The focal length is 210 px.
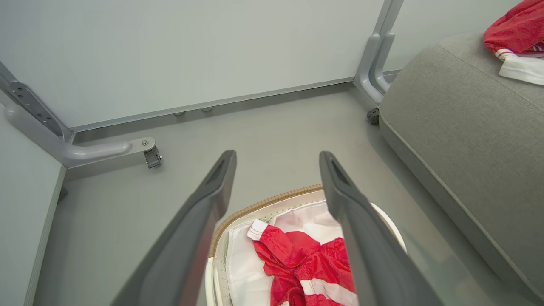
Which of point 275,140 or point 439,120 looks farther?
point 275,140

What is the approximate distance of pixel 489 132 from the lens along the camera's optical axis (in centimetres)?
35.4

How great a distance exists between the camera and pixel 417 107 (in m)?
0.473

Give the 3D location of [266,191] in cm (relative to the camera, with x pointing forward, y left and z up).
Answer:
(55.5, 1.4, -11.9)

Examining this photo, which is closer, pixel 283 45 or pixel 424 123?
pixel 424 123

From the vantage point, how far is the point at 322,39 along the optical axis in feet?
2.035

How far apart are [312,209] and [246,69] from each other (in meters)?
0.432

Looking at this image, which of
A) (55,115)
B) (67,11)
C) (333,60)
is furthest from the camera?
(333,60)

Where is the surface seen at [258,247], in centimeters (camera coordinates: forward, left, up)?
(38.7, 2.5, -18.9)

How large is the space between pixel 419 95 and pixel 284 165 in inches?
14.75

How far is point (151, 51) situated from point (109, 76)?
0.125 metres

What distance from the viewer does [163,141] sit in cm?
64.2

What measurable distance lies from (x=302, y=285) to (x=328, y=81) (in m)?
0.649

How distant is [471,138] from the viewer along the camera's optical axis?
382 millimetres

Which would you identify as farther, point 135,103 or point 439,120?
point 135,103

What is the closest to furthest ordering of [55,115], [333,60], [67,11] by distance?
1. [67,11]
2. [55,115]
3. [333,60]

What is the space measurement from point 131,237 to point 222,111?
0.454 metres

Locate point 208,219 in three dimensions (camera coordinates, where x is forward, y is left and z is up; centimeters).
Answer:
(7.3, 2.2, -2.6)

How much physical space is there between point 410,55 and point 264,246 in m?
0.881

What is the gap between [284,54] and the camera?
61.7 cm

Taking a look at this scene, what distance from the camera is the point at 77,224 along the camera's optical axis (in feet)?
1.568

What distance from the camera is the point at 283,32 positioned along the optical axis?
0.567m

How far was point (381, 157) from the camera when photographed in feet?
2.098
